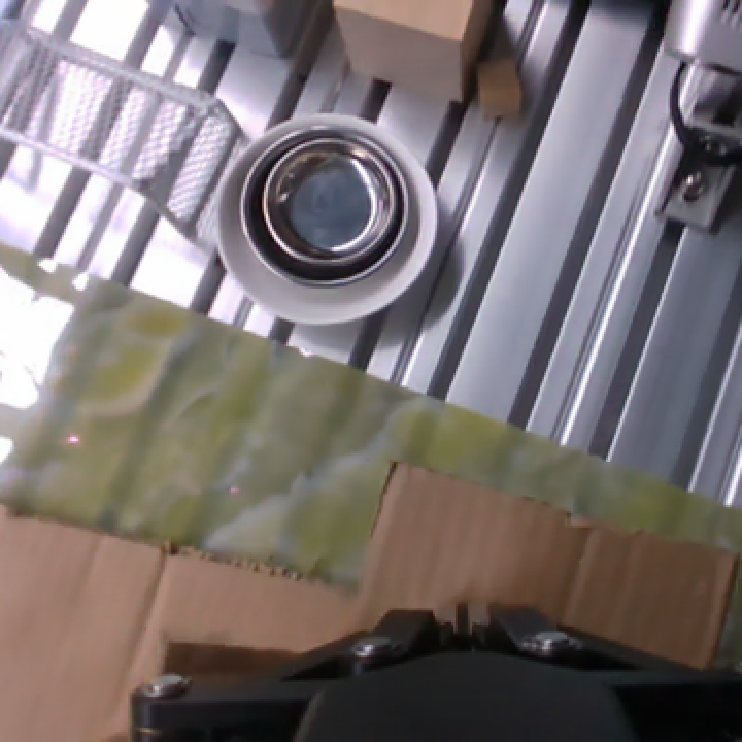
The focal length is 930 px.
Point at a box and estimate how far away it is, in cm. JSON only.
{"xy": [413, 40], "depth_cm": 40.3}
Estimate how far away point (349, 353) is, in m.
0.425
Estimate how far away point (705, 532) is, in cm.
41.1
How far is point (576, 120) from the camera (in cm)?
44.7
